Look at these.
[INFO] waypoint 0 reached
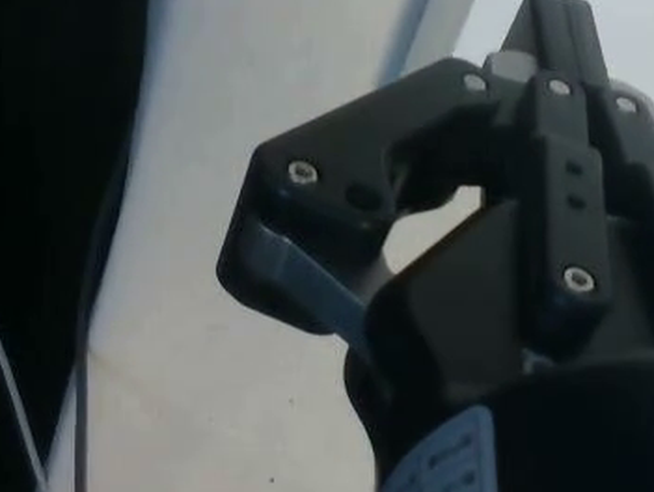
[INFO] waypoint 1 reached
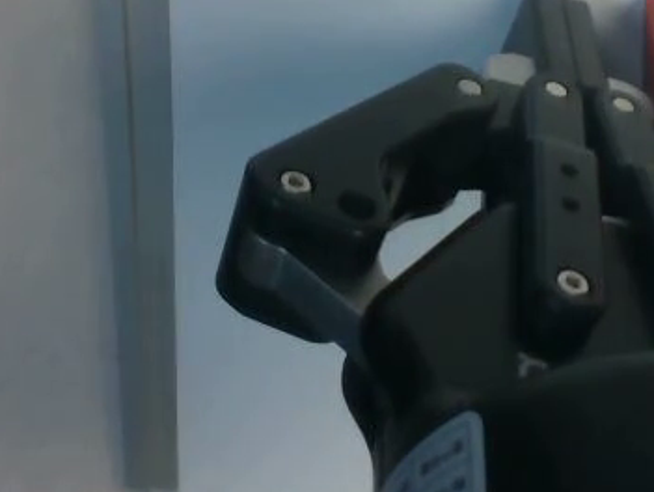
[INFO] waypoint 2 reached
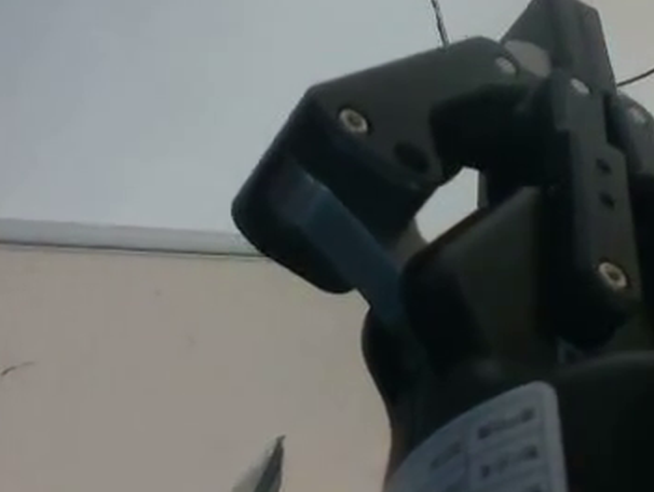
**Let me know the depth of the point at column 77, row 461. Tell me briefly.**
60.7 centimetres or so.

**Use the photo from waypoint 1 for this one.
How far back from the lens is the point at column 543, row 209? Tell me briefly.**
16.2 centimetres or so.

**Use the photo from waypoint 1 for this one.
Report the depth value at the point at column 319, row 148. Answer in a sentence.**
That's 17.3 centimetres.

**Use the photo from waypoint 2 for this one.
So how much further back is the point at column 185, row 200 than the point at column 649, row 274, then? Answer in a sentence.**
My estimate is 32.4 centimetres.

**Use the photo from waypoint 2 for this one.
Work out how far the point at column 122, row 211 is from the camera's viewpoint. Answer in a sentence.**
The point at column 122, row 211 sits about 47.9 centimetres away.

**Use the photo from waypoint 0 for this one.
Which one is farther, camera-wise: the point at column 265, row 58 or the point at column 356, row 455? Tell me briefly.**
Farther: the point at column 356, row 455

